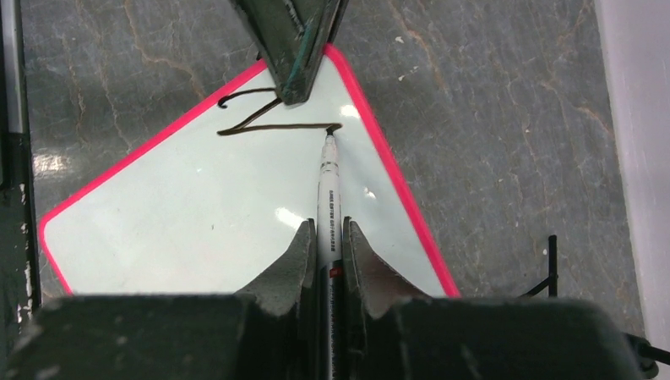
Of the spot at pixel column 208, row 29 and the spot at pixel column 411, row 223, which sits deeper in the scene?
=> spot at pixel column 208, row 29
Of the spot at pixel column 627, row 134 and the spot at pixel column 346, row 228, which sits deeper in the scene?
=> spot at pixel column 627, row 134
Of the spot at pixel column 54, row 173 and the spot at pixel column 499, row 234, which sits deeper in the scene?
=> spot at pixel column 499, row 234
